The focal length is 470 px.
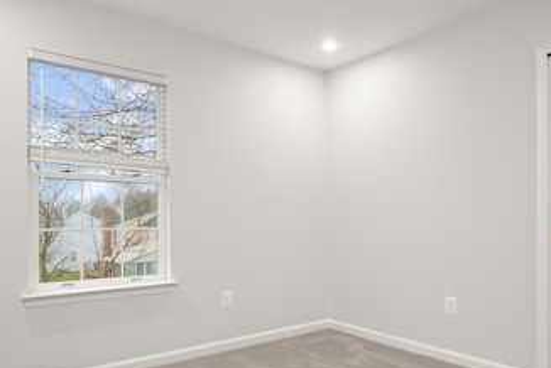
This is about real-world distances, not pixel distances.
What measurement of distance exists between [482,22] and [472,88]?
0.48 m

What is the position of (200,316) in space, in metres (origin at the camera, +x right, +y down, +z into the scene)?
(-0.60, 1.08, 3.79)

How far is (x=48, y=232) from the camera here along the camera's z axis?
3.24m

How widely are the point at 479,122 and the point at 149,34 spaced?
8.40ft

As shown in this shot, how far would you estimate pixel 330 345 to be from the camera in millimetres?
3975

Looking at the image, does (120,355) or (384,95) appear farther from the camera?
(384,95)

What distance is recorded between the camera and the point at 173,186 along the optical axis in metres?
3.73

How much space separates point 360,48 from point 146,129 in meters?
1.97

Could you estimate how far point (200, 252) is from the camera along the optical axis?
3841 millimetres

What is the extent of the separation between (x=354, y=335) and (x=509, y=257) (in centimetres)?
168

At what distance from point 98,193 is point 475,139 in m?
2.78

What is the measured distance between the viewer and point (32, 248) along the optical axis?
122 inches

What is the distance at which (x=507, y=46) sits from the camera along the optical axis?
325cm

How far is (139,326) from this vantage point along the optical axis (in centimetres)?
347

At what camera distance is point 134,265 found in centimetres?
361

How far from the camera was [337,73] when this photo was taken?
4682mm

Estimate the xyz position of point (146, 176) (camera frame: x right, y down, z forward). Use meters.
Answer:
(-0.98, -0.05, 3.65)

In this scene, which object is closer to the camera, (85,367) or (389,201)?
(85,367)

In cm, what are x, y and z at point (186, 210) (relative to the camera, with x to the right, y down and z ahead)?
(-70, 22, 379)

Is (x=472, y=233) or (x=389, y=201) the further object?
(x=389, y=201)

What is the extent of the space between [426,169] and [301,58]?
159 cm
